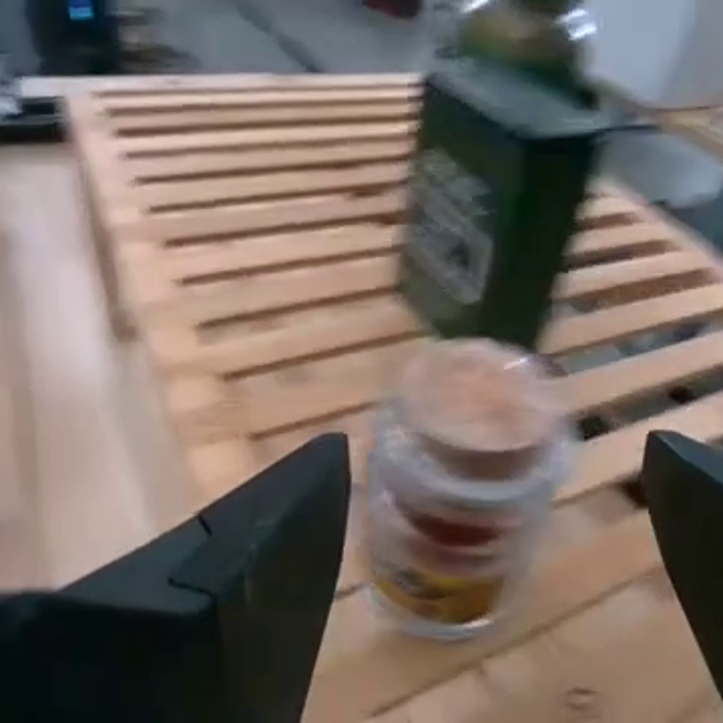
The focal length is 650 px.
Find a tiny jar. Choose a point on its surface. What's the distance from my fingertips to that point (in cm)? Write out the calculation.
Where the fingertips would meet: pixel (502, 473), depth: about 10.9 cm
Tiny jar: pixel (460, 505), depth: about 11.6 cm
Ahead = object depth - fingertip depth = 11.6 - 10.9 = 0.7 cm
Right of the fingertips: about -0.7 cm
Down from the fingertips: about 0.7 cm
Distance = sqrt(ahead^2 + right^2 + down^2) = sqrt(0.7^2 + (-0.7)^2 + 0.7^2) = 1.2 cm
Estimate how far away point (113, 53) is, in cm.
224.2
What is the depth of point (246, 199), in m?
0.281
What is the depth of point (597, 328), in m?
0.246
